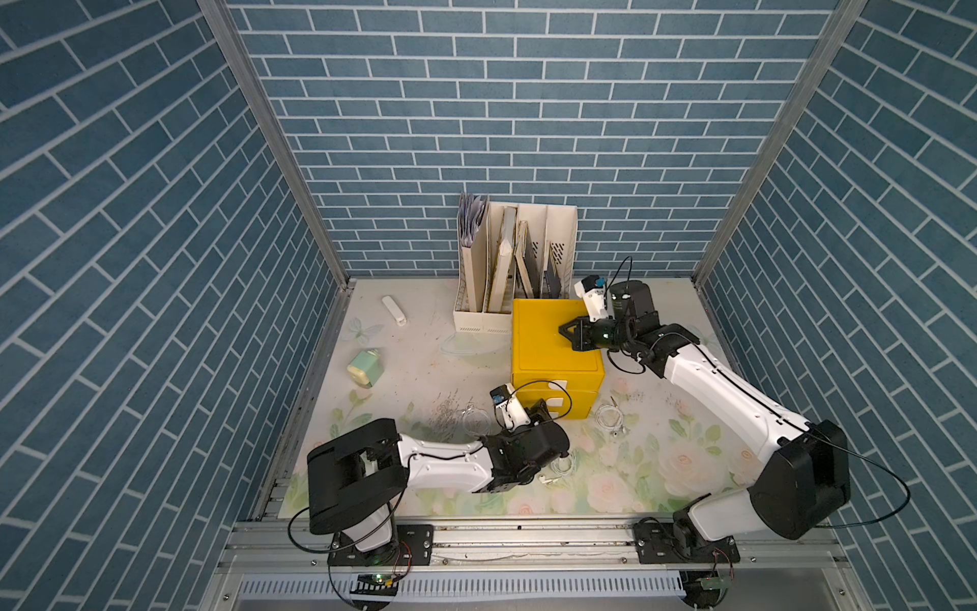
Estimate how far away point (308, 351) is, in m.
1.07
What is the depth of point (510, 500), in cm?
80.8
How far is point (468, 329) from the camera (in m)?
1.08
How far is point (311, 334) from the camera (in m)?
1.09
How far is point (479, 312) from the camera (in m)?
1.04
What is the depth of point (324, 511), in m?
0.43
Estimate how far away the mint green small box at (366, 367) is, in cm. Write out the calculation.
Opposite edges: (363, 348), (368, 386)
Physical size ≈ 9.7 cm
Size in pixels = sqrt((368 - 363)^2 + (386 - 348)^2) = 38 px
Focal length ≈ 370 px
Distance = focal length * physical size / size in pixels = 370 * 9.7 / 38 = 94.4 cm
